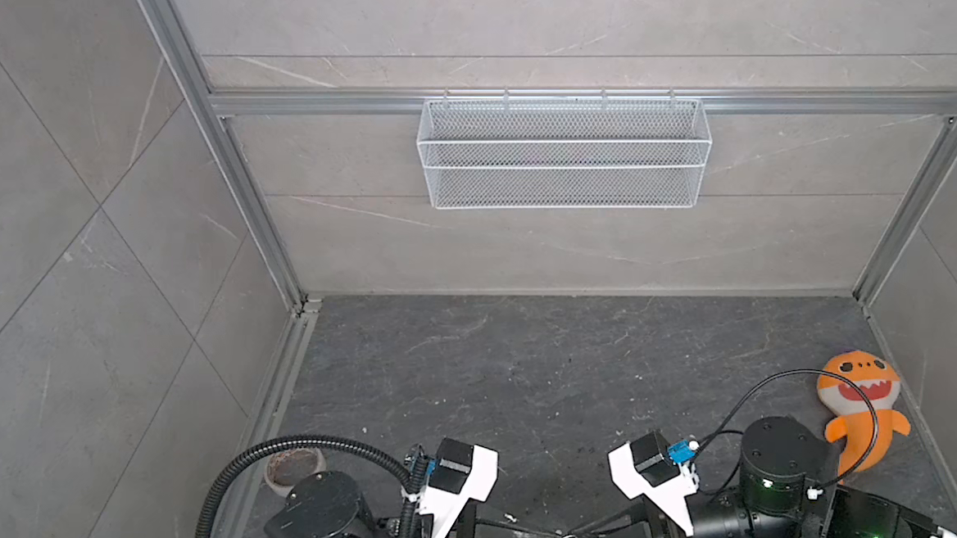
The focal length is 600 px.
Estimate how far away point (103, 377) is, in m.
0.754
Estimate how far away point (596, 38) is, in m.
0.866
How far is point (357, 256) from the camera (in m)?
1.195
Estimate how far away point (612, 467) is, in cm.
47.3
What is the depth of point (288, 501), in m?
0.445
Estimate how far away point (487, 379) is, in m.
1.094
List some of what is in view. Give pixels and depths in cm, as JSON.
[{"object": "masking tape roll", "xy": [287, 467], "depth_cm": 98.2}, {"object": "orange shark plush toy", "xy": [860, 388], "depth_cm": 98.2}, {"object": "white wire mesh basket", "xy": [469, 161], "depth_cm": 95.2}]
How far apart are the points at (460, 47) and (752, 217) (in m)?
0.596
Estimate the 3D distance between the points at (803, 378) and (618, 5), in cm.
69.7
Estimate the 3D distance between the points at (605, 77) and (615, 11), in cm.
9.5
